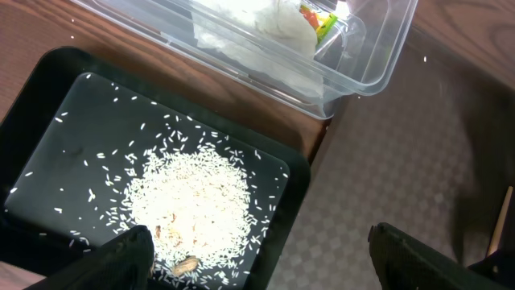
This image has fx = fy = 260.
Check: the black tray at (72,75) lies to the left of the end effector?
Yes

Teleop check: in the wrist view, should I jog up or down to line up with the black tray, and how far in cm?
Up 2.1 cm

how far ahead of the gripper tips is the black tray along its axis
Use cm.
19.7 cm

